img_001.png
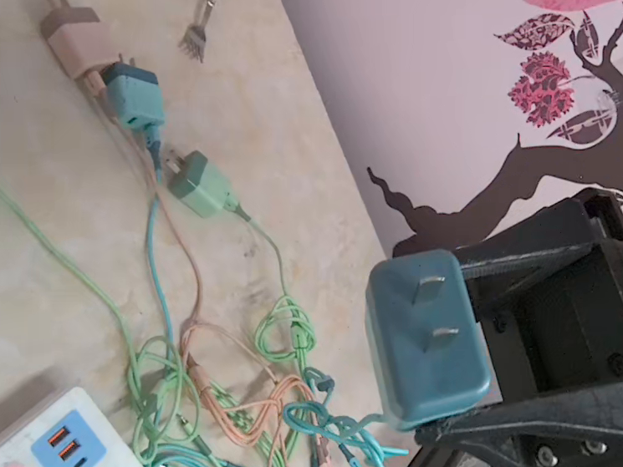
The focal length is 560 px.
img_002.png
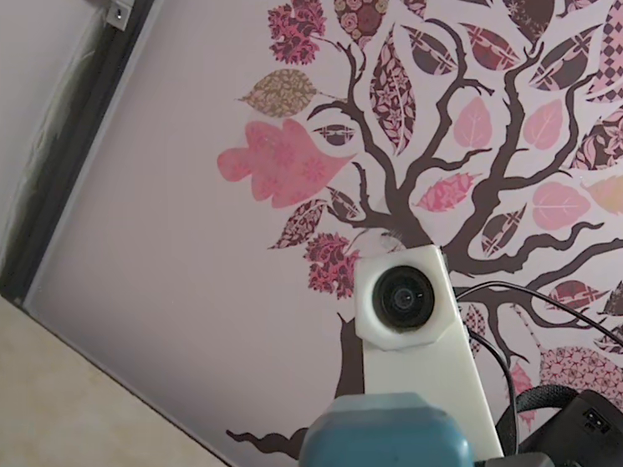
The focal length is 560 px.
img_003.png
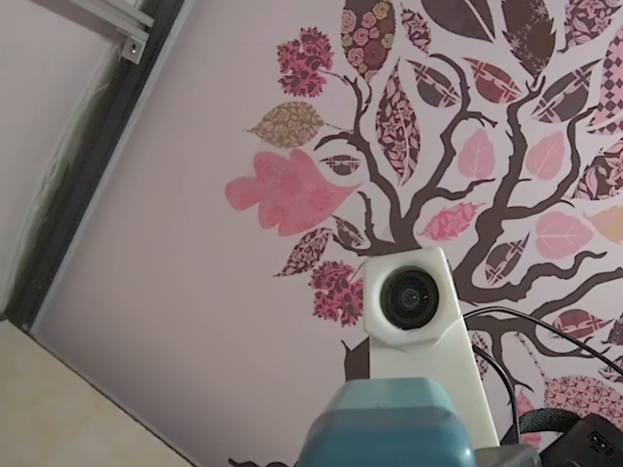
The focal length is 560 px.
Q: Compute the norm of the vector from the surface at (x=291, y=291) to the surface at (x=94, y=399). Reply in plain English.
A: distance from the surface at (x=291, y=291) to the surface at (x=94, y=399) is roughly 285 mm
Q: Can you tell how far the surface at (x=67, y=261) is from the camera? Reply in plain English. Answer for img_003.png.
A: The depth of the surface at (x=67, y=261) is 886 mm.
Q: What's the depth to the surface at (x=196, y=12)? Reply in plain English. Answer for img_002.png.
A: The range from the camera to the surface at (x=196, y=12) is 794 mm.
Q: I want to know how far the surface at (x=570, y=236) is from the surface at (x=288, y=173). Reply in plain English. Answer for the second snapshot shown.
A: The distance of the surface at (x=570, y=236) from the surface at (x=288, y=173) is about 367 mm.
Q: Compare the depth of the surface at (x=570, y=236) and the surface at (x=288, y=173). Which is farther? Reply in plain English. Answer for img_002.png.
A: Between the surface at (x=570, y=236) and the surface at (x=288, y=173), the object deeper in the scene is the surface at (x=288, y=173).
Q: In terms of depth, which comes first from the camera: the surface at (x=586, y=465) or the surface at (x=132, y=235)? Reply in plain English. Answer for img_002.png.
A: Weighing the surface at (x=586, y=465) against the surface at (x=132, y=235) for camera distance, the nearer is the surface at (x=586, y=465).
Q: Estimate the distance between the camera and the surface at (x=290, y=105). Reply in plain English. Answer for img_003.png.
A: The depth of the surface at (x=290, y=105) is 774 mm.
